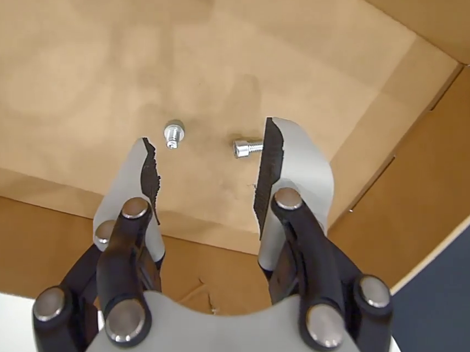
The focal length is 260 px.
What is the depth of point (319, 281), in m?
0.065
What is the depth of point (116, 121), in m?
0.162
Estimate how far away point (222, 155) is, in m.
0.179
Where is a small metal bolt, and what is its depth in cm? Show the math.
Location: (174, 133)
Opposite edges: (174, 120), (174, 148)
Apparent span = 148 - 120 = 28 px
Physical span: about 1.8 cm
Depth = focal length * physical span / apparent span = 260 * 1.8 / 28 = 16.7 cm
